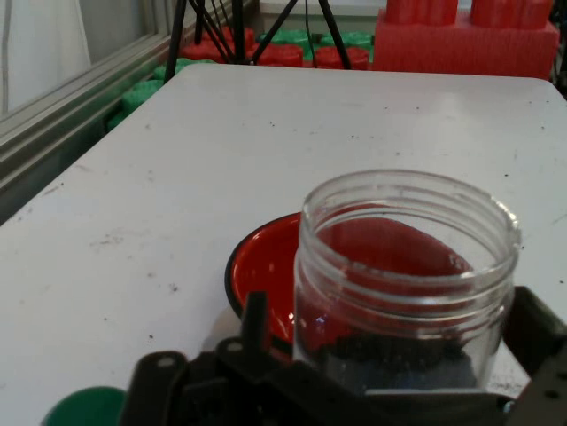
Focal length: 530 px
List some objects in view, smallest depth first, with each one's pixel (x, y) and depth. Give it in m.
green round object: [96, 406], 0.197 m
red bowl: [264, 260], 0.372 m
red building block: [462, 47], 0.922 m
green round object: [119, 116], 0.972 m
black tripod: [205, 21], 0.975 m
green round object: [141, 91], 0.978 m
green round object: [159, 73], 1.087 m
red building block: [328, 57], 1.171 m
red building block: [275, 55], 1.176 m
red building block: [205, 50], 1.207 m
green round object: [363, 40], 1.291 m
green round object: [299, 37], 1.337 m
red building block: [249, 35], 1.341 m

